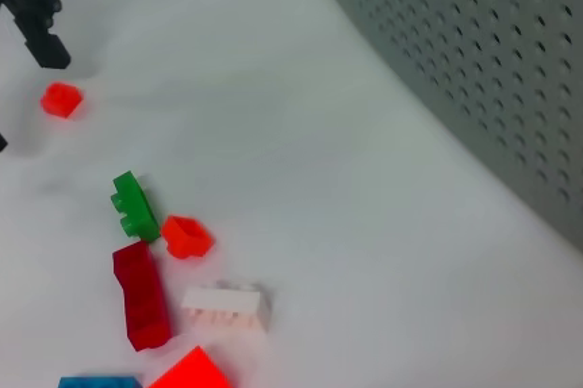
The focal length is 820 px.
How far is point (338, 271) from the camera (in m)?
0.320
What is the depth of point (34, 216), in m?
0.388
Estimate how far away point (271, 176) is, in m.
0.362
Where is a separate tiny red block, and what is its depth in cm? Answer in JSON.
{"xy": [61, 100], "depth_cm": 42.4}
